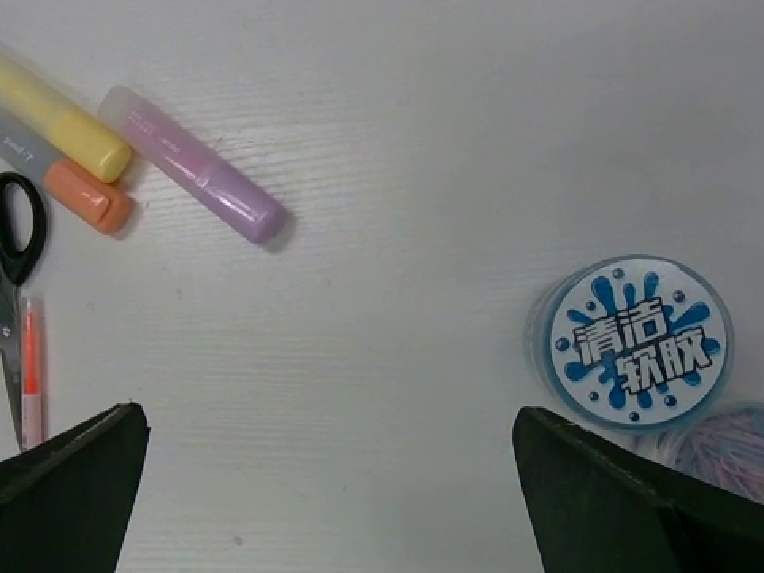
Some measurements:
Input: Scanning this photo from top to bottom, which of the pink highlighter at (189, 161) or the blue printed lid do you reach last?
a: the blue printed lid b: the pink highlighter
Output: a
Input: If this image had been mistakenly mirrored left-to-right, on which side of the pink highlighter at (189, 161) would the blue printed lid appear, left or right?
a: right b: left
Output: b
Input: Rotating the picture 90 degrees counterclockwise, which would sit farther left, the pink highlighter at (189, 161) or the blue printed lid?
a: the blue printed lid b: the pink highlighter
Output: b
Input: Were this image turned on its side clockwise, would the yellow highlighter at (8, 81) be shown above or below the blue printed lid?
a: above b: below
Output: a
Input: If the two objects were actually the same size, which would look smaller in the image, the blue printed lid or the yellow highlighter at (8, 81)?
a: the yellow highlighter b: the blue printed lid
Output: a
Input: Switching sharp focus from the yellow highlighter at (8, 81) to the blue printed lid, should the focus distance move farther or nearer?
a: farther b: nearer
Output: b
